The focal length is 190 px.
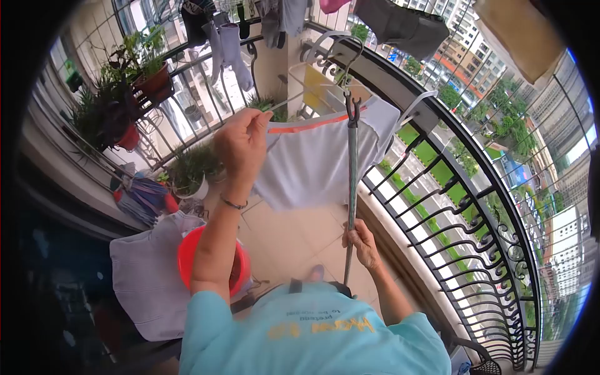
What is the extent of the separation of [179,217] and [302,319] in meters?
0.911

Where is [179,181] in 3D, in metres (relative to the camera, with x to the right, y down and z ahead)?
(-1.051, -0.092, 1.296)

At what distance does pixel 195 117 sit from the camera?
1.215m

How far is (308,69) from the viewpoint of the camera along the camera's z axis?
743mm

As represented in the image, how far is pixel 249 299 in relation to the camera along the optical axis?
2.511 ft

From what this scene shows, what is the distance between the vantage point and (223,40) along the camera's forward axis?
1.572 ft

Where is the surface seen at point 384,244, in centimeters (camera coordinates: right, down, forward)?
(57.8, 40.2, 138.2)

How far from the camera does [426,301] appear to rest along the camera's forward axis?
122.1cm

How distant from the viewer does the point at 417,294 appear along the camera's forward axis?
128.6cm

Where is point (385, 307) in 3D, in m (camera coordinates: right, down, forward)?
(0.199, 0.301, 0.411)

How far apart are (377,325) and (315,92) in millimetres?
876

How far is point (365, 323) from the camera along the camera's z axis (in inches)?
9.18

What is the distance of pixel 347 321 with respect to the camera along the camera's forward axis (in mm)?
240

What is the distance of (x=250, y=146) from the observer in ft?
0.831
